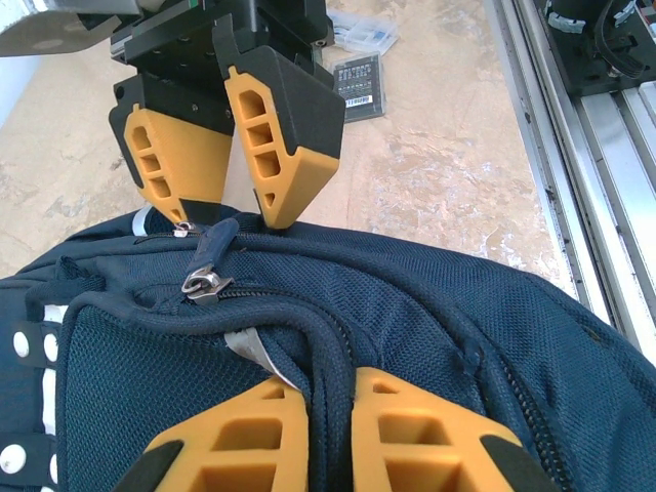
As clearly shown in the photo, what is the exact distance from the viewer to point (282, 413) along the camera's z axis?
0.232ft

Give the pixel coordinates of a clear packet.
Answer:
[364, 34]

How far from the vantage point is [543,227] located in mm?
290

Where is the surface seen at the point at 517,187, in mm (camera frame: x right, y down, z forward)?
(152, -44, 313)

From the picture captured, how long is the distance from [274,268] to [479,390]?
65 mm

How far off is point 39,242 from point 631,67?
1.972ft

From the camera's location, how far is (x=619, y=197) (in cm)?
28.5

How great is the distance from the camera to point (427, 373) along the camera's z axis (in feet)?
0.306

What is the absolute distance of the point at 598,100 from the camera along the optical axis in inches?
13.01

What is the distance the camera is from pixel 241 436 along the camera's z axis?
0.072 meters

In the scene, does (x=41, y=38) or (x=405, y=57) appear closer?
(x=41, y=38)

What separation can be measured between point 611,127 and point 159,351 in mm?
363

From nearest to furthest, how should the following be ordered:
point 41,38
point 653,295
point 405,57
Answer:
point 41,38 < point 653,295 < point 405,57

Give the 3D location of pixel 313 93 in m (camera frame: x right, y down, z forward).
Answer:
(-0.004, -0.061, 0.162)

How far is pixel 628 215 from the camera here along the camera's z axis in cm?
27.7

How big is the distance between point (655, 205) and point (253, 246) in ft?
0.962

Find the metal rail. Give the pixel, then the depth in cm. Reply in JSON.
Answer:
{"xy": [574, 123], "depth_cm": 32.6}

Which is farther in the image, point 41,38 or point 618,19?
point 618,19

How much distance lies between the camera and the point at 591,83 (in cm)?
32.9
